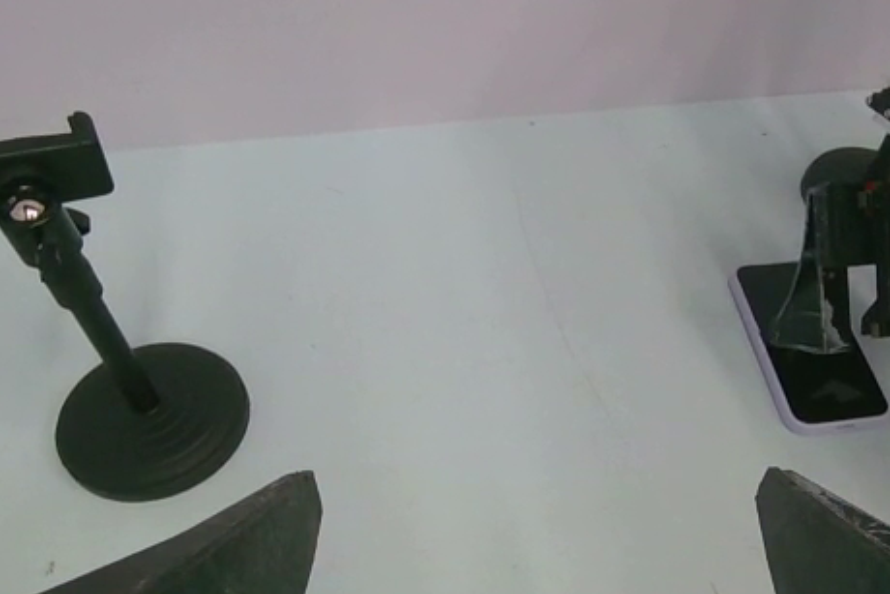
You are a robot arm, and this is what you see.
1. Tell the distance of the fingers tips to the empty black phone stand near (99,318). Report lengths in centimeters. Number only.
34.7
